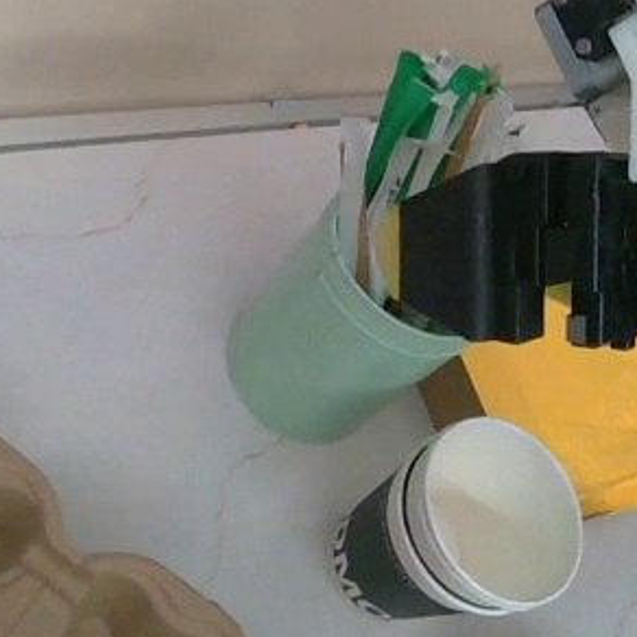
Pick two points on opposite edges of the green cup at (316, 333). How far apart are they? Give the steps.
True span ≈ 9.3 cm
Edges: (268, 282), (383, 404)
Span in pixels = √((383 − 268)² + (404 − 282)²) = 168 px
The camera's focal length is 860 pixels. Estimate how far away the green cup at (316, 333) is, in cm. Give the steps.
Distance = focal length × true span / span in pixels = 860 × 9.3 / 168 = 47.6 cm
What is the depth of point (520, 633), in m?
0.515
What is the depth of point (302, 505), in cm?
50.5
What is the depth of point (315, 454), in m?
0.525
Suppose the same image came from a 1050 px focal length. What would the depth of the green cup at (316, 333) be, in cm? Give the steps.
Distance = focal length × true span / span in pixels = 1050 × 9.3 / 168 = 58.1 cm
